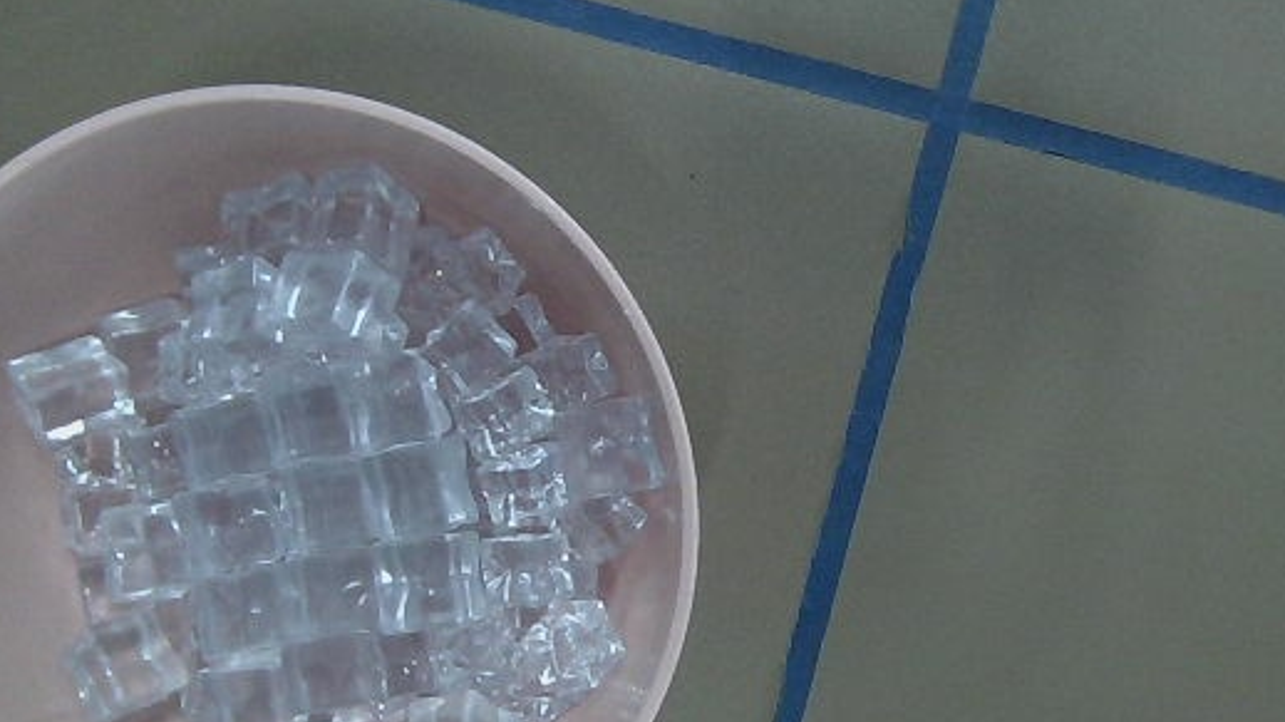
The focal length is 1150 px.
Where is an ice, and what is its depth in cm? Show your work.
Position in the image: (70, 383)
Opposite edges: (55, 349), (87, 421)
Apparent size = √((87 - 55)² + (421 - 349)²) = 79 px
Actual size ≈ 2.1 cm
Distance = focal length · actual size / apparent size = 1150 · 2.1 / 79 = 30.6 cm
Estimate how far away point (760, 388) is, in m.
0.357
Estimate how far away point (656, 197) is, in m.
0.355
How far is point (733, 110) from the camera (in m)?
0.353
